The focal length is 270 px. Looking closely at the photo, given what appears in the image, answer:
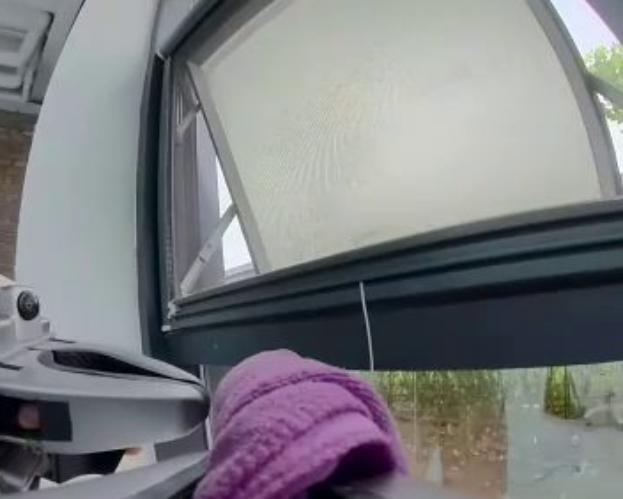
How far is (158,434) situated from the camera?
2.99 inches

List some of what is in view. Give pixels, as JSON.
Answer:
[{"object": "cloth", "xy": [276, 475]}]

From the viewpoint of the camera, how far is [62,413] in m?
0.058

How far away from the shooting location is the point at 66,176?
41.2 cm

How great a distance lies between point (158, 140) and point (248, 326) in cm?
53.4

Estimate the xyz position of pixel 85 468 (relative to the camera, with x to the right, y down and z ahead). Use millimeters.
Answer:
(-108, 102, 72)

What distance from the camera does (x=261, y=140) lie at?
67.0 cm

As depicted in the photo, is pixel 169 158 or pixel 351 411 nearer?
pixel 351 411

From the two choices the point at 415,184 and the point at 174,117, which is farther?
the point at 174,117

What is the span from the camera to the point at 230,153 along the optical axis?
722 mm

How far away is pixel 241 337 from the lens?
0.356 metres

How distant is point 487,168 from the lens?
445mm

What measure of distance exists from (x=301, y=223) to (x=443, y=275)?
433mm

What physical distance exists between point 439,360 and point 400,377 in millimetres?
126

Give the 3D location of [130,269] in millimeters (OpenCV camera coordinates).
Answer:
(-379, 28, 485)

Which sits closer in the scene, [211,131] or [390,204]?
[390,204]

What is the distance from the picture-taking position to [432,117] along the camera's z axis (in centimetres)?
48.3

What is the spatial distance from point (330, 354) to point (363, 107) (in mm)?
488
